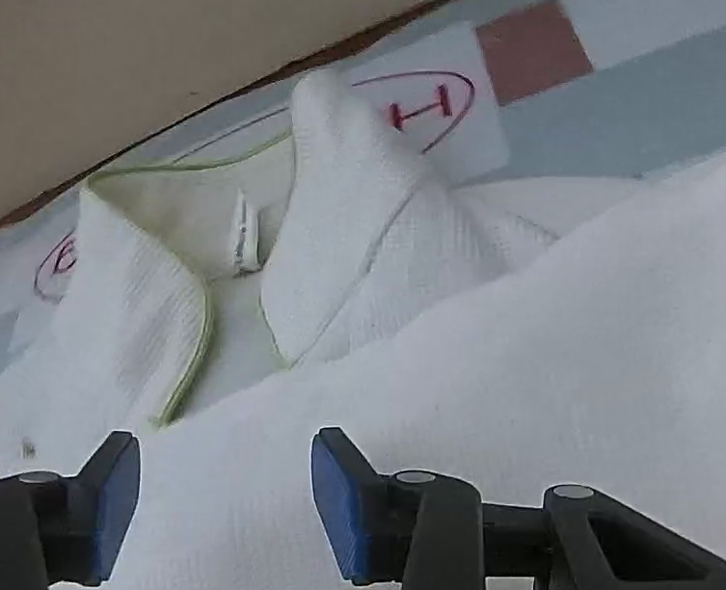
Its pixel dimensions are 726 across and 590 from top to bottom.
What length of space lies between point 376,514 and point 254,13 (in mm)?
318

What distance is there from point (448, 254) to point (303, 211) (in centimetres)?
6.8

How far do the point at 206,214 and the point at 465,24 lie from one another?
155 millimetres

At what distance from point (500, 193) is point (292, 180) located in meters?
0.09

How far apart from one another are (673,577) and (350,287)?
166 mm

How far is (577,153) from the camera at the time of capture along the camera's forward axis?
0.25 metres

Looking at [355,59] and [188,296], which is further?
[355,59]

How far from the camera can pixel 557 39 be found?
0.29 meters

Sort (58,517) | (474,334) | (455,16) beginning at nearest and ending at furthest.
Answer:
(58,517)
(474,334)
(455,16)

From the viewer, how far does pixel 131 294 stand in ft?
0.95

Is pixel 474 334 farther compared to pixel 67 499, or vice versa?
pixel 474 334

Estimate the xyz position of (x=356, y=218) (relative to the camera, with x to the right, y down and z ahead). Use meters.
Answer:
(-0.002, -0.026, 0.248)

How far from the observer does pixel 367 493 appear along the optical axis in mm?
100

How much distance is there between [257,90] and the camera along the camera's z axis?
37.4cm

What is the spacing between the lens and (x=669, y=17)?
0.27 meters

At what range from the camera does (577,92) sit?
0.27m

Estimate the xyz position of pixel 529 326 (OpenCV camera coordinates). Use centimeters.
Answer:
(4.4, 0.8, 18.5)

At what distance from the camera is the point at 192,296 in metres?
0.27

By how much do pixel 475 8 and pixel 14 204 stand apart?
0.34 m

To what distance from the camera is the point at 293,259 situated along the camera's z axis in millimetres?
259

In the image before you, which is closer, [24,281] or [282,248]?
[282,248]

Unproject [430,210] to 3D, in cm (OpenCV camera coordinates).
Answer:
(2.3, -2.8, 23.7)

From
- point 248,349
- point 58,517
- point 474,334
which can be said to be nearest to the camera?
point 58,517
